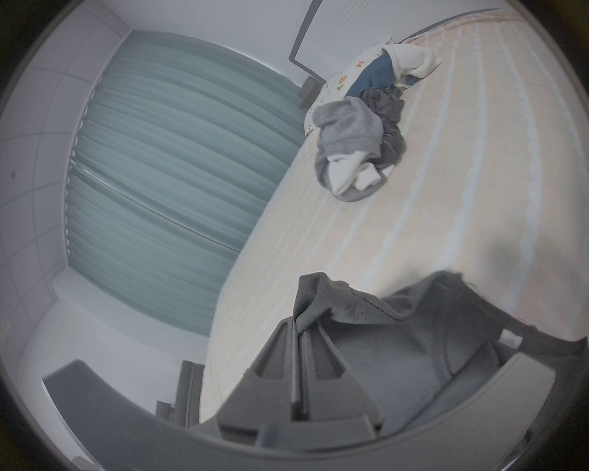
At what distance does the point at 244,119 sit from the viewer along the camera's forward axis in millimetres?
1160

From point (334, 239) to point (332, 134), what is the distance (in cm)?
19.1

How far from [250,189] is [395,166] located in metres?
1.360

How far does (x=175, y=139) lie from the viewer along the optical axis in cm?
106.0

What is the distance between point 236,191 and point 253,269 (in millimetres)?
946

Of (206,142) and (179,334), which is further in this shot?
(179,334)

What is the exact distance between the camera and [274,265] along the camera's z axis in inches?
20.13

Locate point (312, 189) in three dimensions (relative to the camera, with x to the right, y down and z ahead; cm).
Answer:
(6.2, -15.6, 51.8)

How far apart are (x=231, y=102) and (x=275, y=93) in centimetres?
40.3

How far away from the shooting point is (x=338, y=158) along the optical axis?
25.8 centimetres

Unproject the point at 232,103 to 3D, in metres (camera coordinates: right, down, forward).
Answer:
(-0.535, -1.145, 1.070)

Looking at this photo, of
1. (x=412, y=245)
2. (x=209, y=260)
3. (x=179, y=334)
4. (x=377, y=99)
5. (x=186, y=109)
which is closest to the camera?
(x=412, y=245)

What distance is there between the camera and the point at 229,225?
1.503 meters

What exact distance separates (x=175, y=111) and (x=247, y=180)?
0.944 meters

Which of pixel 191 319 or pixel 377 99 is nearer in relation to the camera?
pixel 377 99

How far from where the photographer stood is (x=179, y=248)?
145.4 cm

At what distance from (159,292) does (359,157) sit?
2396 millimetres

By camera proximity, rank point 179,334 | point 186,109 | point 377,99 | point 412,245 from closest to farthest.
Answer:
point 412,245 → point 377,99 → point 186,109 → point 179,334

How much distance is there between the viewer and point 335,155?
254mm

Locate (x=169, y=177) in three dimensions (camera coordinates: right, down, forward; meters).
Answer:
(-1.146, -0.537, 1.180)

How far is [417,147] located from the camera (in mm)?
198

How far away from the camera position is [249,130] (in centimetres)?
121.1

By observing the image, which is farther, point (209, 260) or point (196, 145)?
point (209, 260)
